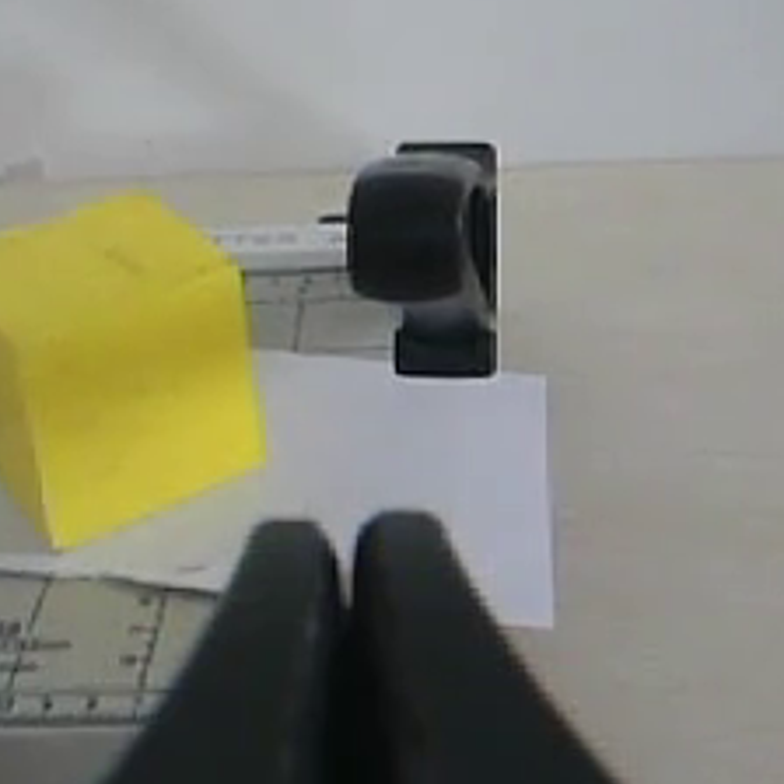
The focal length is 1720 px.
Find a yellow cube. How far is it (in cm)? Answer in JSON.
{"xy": [96, 323], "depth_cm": 41.9}
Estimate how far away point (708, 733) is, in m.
0.413
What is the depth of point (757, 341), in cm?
57.3
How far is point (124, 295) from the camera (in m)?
0.428
